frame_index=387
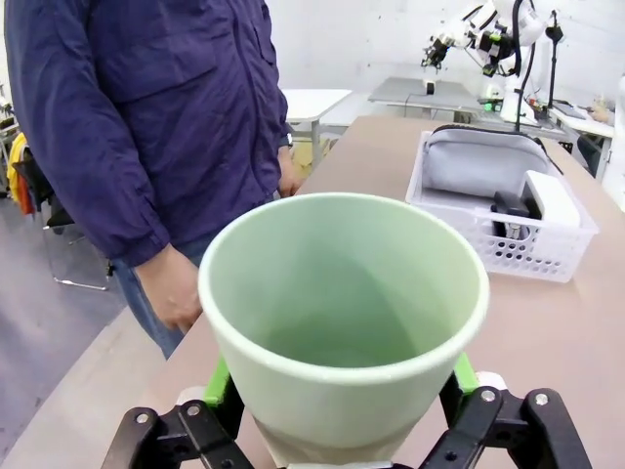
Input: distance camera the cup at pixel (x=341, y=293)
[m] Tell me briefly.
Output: Close to 0.135 metres.
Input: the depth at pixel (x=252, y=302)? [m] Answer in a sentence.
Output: Pixel (x=252, y=302) sits about 0.120 metres away.
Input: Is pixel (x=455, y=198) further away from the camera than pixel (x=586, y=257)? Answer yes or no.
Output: yes
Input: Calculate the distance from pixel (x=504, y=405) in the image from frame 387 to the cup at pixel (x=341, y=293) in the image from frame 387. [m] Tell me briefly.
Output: Approximately 0.073 metres.
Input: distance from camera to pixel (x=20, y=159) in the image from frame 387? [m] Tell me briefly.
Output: Close to 1.763 metres.
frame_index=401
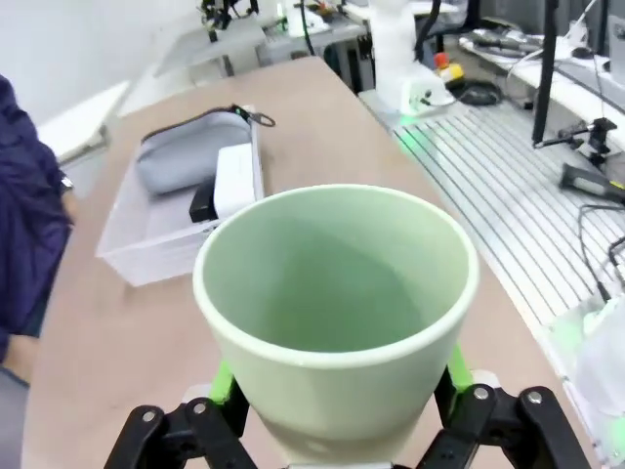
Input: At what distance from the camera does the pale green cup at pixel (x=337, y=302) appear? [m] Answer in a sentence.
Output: The pale green cup at pixel (x=337, y=302) sits about 0.143 metres away.
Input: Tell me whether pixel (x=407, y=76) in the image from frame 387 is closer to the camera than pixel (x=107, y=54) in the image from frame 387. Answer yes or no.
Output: no
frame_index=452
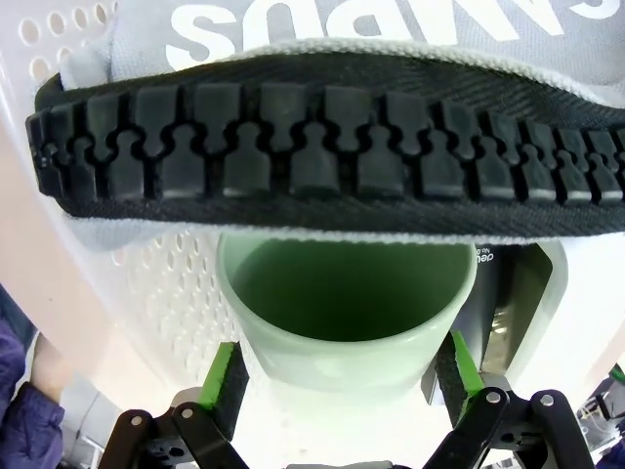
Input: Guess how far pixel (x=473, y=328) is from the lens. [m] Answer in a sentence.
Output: The depth is 0.155 metres.
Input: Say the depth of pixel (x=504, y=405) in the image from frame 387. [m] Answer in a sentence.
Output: I'd estimate 0.089 metres.
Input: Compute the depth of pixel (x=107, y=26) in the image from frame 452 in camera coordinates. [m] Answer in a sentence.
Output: Its depth is about 0.080 metres.
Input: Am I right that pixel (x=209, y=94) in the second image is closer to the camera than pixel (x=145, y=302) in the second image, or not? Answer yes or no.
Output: no
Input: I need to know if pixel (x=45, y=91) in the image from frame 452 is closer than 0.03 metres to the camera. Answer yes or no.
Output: no
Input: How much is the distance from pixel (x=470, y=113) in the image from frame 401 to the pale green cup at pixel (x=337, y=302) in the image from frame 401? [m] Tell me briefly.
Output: Around 0.867 metres.
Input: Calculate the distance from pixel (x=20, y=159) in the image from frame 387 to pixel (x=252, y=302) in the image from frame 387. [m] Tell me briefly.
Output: Around 2.619 metres, point to point.
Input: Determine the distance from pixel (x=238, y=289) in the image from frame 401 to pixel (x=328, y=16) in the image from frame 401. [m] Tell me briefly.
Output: Just about 2.225 metres.
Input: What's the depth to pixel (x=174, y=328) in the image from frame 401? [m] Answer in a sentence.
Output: That's 0.373 metres.
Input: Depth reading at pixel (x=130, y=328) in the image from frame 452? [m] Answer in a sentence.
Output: Its depth is about 0.221 metres.
